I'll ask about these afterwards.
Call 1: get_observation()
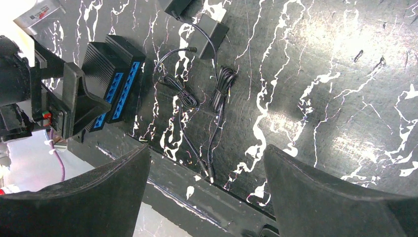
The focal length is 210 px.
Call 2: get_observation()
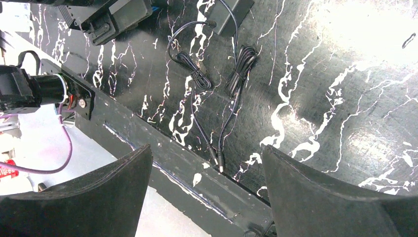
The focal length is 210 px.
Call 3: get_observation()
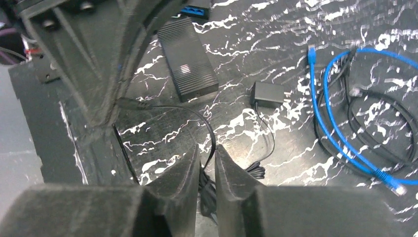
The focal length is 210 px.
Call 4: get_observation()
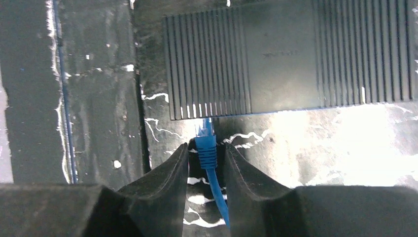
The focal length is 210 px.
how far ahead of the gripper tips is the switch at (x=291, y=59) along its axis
0.9 in

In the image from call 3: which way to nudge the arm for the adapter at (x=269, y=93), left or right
right

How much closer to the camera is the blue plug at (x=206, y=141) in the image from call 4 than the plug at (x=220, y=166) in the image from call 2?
6.7 in

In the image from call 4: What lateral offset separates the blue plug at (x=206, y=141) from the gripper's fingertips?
right: 0.2 in

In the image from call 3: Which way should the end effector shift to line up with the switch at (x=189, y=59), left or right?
left

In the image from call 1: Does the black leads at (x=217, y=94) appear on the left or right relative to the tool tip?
right

